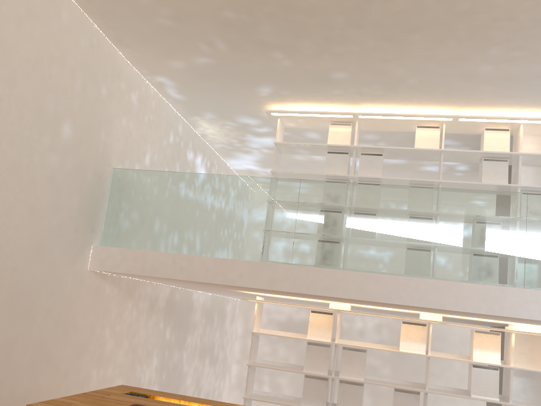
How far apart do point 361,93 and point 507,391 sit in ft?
10.4

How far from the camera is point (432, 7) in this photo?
4.03 metres

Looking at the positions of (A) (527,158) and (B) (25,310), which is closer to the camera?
(B) (25,310)

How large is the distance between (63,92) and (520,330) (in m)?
4.59

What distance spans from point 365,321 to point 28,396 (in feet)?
21.0

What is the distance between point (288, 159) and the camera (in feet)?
26.4

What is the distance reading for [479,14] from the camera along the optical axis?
4.04m

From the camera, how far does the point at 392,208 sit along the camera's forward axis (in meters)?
4.57

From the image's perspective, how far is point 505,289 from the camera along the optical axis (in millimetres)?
4154

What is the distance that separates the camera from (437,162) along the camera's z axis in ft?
24.3

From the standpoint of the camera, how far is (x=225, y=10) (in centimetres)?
437

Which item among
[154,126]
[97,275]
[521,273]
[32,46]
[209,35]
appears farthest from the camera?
[154,126]

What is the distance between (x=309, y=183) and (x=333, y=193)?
9.0 inches

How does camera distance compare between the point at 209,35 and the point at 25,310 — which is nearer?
the point at 25,310

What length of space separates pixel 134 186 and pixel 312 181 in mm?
1681

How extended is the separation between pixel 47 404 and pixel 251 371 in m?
3.91

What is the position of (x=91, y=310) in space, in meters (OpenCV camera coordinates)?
(-1.66, 0.99, 5.00)

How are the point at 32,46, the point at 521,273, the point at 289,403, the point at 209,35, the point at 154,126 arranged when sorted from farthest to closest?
the point at 154,126 > the point at 289,403 > the point at 209,35 > the point at 521,273 > the point at 32,46

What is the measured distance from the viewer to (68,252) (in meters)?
4.58

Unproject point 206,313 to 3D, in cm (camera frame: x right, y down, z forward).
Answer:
(-97, 168, 822)

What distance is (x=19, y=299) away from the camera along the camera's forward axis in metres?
4.00

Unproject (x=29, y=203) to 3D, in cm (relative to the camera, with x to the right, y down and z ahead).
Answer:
(-181, 0, 405)

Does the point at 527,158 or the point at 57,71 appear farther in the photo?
the point at 527,158
